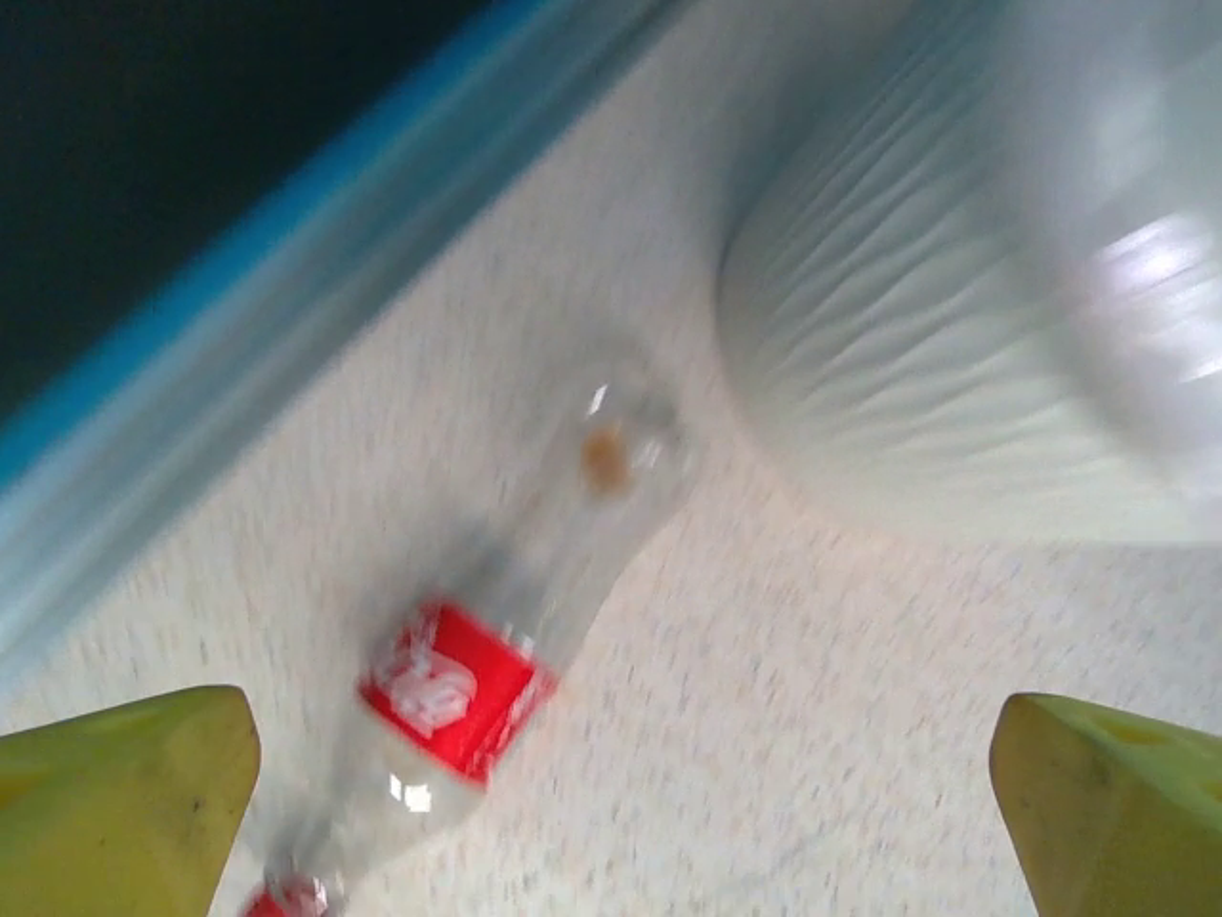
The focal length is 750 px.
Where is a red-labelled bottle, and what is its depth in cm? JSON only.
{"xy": [447, 696], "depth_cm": 25.4}
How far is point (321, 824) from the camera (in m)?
0.291
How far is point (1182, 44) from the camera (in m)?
0.131
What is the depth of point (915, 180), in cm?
20.9
